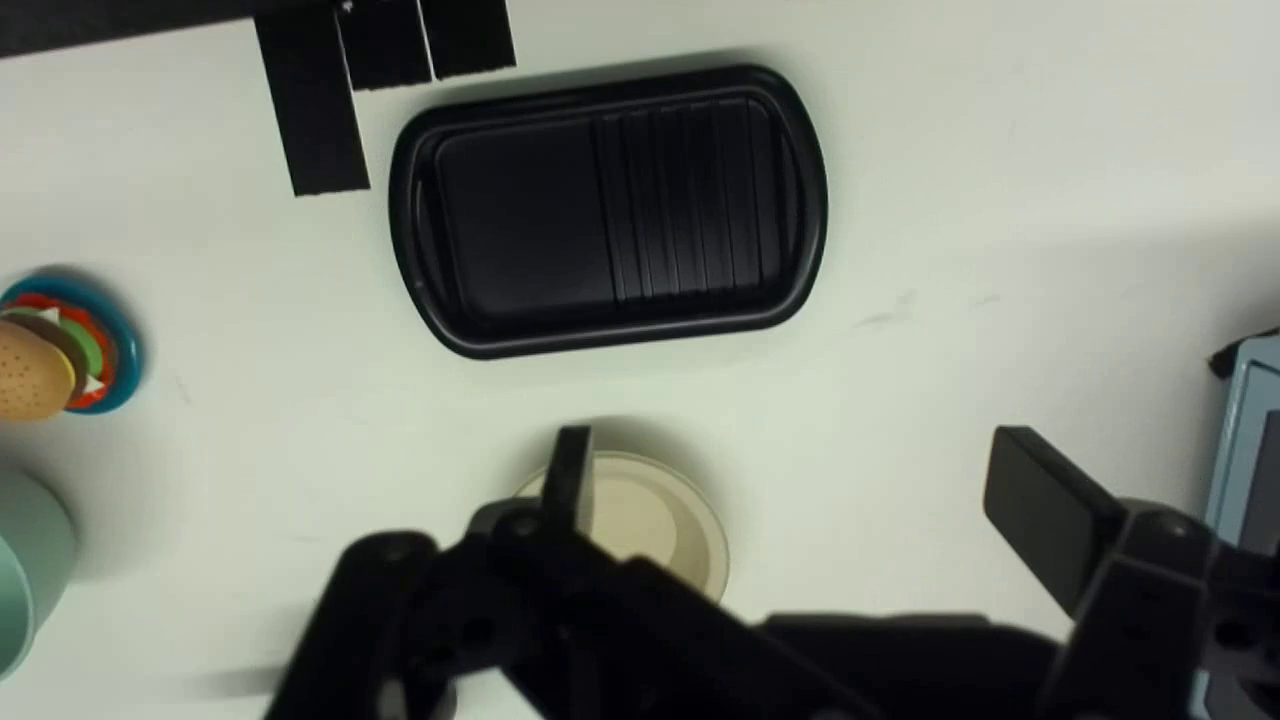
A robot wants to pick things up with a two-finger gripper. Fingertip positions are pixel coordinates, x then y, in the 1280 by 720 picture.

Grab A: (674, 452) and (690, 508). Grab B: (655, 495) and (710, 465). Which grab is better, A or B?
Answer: B

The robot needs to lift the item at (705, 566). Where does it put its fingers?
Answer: [[662, 510], [717, 476]]

